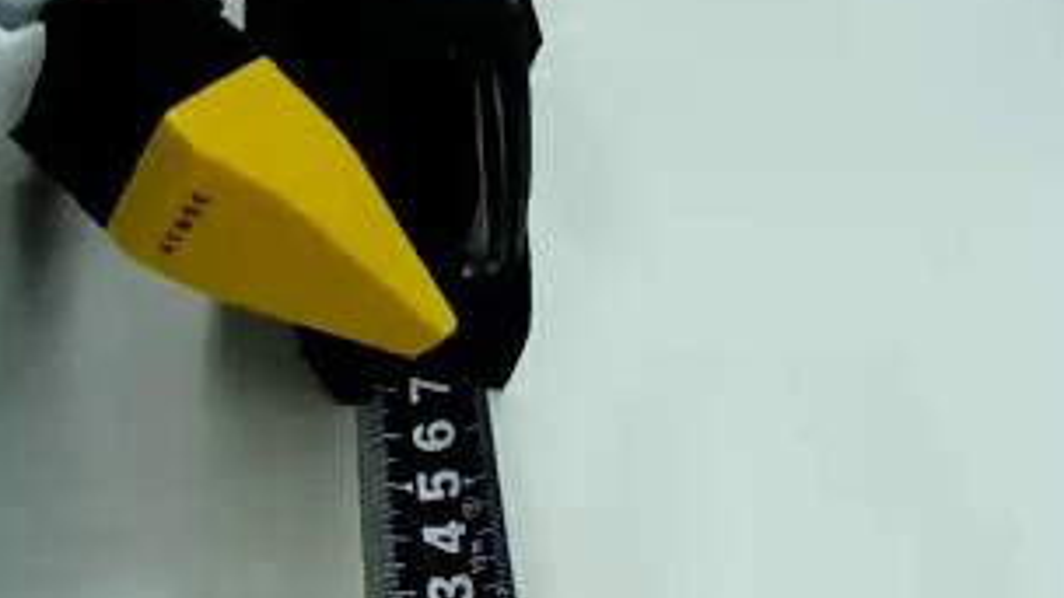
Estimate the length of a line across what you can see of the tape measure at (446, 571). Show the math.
Physical size: about 2.5 cm
Edge pixels: (368, 582), (510, 563)
Size in the image = sqrt((510 - 368)^2 + (582 - 563)^2) = 143 px
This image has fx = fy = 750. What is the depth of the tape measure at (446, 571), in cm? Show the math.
Depth = focal length * physical size / size in the image = 750 * 2.5 / 143 = 13.1 cm
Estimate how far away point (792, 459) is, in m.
0.145
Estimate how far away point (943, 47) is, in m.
0.209
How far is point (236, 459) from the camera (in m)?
0.150
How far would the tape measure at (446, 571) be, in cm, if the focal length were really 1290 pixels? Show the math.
Depth = focal length * physical size / size in the image = 1290 * 2.5 / 143 = 22.6 cm
